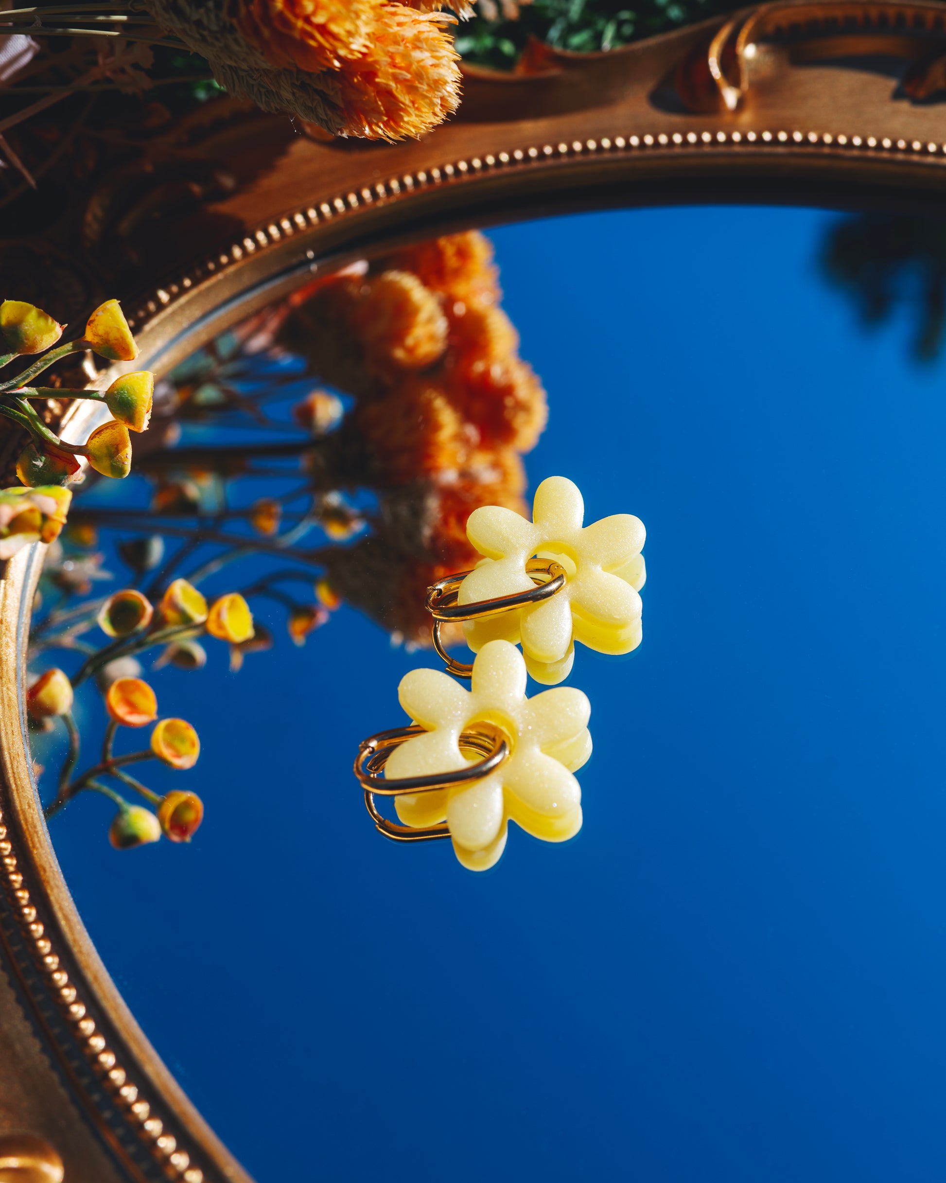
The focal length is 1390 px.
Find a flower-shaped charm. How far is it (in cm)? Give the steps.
Location: (517, 776)
Endpoints: (436, 670), (545, 840)
Size in pixels = sqrt((545 - 436)**2 + (840 - 670)**2) = 202 px
Actual size ~ 2.0 cm
Depth = focal length * actual size / size in pixels = 1390 * 2.0 / 202 = 13.8 cm
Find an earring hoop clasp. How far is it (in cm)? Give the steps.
Location: (429, 783)
Endpoints: (364, 795), (507, 743)
Size in pixels = sqrt((507 - 364)**2 + (795 - 743)**2) = 152 px
Actual size ~ 1.5 cm
Depth = focal length * actual size / size in pixels = 1390 * 1.5 / 152 = 13.7 cm
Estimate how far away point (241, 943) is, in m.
0.137
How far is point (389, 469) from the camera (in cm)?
16.7
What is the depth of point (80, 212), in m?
0.173
